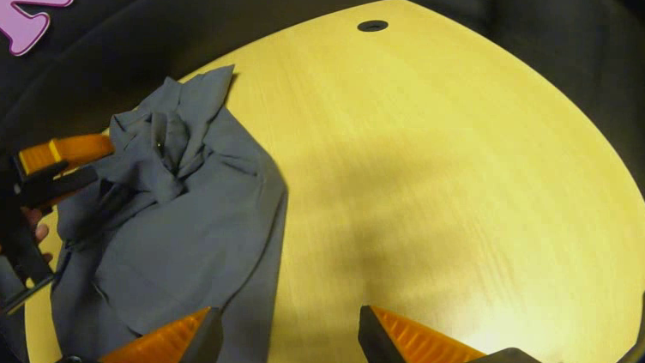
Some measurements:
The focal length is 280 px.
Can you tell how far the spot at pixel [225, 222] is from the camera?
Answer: The range from the camera to the spot at pixel [225, 222] is 231 mm.
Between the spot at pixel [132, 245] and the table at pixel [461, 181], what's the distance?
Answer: A string stretched from the spot at pixel [132, 245] to the table at pixel [461, 181] would measure 347 mm.
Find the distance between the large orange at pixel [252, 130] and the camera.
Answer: This photo doesn't show any large orange.
